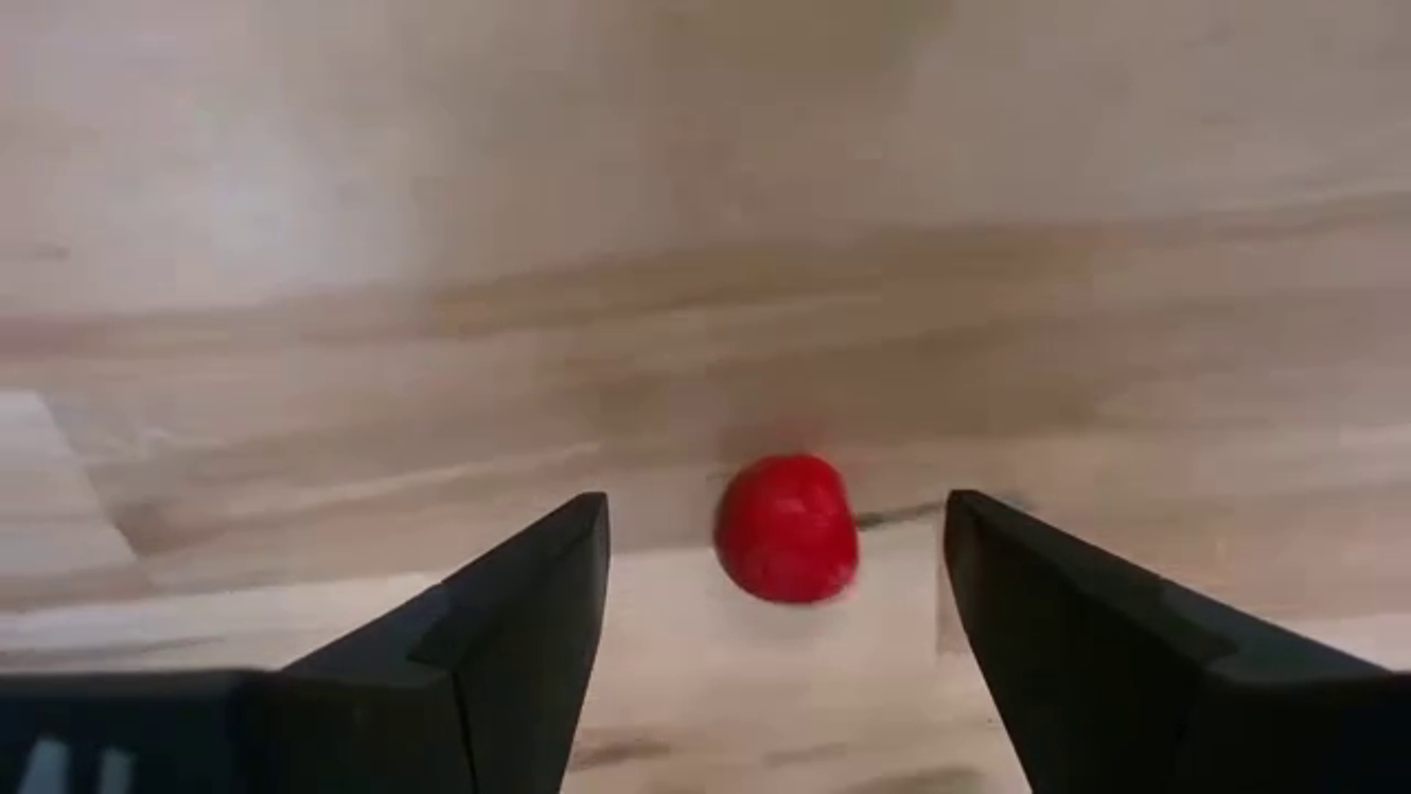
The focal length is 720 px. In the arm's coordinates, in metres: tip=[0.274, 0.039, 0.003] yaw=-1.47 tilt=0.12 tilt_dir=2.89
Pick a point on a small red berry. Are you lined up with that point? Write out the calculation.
Small red berry: pixel (788, 532)
Going straight down, the gripper lands at: (790, 523)
Gap right in the image ≈ -0.001 m
Gap up in the image ≈ 0.000 m
Image right, in the arm's axes = (cos(yaw), sin(yaw)) = (cos(-1.47), sin(-1.47)) = (0.101, -0.995)
Image up, in the arm's axes = (-sin(yaw), cos(yaw)) = (0.995, 0.101)
Move = gap right × image right + gap up × image up = -0.001 × (0.101, -0.995) + 0.000 × (0.995, 0.101) = (0.000, 0.001) m
Goal = tip + move = (0.274, 0.039) + (0.000, 0.001) = (0.274, 0.040) m
Length of the move = √(0.000² + 0.001²) = 0.001 m
Lined up (within 0.02 m)? 0.001 < 0.02, so yes
